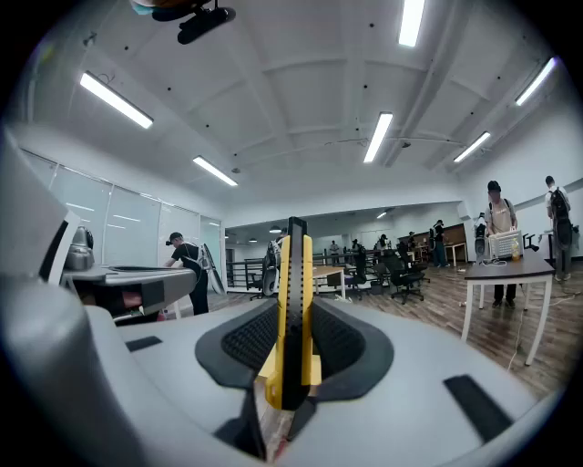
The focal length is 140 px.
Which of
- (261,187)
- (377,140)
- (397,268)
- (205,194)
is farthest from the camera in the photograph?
(261,187)

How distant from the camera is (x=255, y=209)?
14.070 feet

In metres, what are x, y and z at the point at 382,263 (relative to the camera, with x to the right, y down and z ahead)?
(2.322, 0.840, 3.274)

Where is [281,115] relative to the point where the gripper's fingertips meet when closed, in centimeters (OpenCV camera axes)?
(-27.8, -243.3, 222.1)

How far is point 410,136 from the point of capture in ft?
7.814

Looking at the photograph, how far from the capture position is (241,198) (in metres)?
4.439

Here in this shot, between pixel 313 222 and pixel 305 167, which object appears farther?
pixel 313 222

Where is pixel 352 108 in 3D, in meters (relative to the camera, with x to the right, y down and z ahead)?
(1.182, -2.517, 2.126)

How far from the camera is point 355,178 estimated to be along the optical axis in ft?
12.445

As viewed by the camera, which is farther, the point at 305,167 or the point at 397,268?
the point at 305,167

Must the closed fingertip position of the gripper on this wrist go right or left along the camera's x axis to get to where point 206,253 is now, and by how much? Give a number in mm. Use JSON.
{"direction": "left", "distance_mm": 1368}

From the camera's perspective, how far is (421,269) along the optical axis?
246.3 centimetres

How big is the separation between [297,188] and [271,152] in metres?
1.277

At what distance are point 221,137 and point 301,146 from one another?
1.986 meters

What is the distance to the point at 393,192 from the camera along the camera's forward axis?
3.498 metres

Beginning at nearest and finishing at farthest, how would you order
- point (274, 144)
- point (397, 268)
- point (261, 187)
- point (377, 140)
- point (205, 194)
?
point (377, 140)
point (397, 268)
point (274, 144)
point (205, 194)
point (261, 187)

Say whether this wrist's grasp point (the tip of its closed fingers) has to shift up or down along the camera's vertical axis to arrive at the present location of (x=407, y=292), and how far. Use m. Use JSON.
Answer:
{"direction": "down", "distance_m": 1.202}

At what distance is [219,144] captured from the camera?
277.5 centimetres

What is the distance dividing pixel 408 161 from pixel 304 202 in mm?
3687

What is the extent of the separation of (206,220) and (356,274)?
4.319 metres

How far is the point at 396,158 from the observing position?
315.2 cm

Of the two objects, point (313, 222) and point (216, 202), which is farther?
point (313, 222)

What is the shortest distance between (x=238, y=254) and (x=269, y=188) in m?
3.413

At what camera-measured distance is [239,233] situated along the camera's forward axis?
6085 mm

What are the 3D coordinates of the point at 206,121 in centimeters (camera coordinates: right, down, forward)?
(-182.2, -225.9, 209.5)

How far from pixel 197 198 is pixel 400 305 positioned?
5.383 metres

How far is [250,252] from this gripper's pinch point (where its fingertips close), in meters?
6.099
